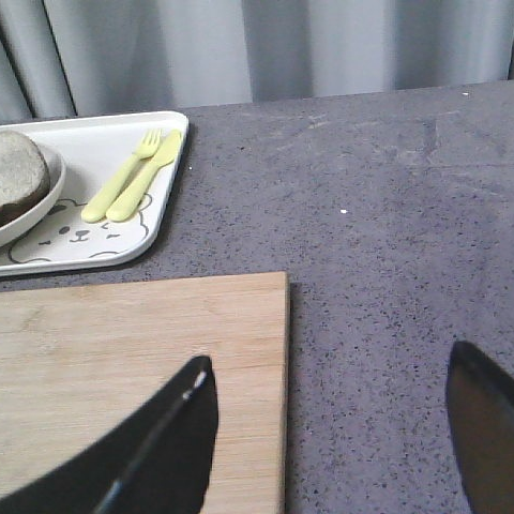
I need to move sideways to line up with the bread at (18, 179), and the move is 26.5 centimetres left.
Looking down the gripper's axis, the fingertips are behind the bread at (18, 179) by 34.2 centimetres.
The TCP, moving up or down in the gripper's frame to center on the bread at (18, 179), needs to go 3.5 centimetres down.
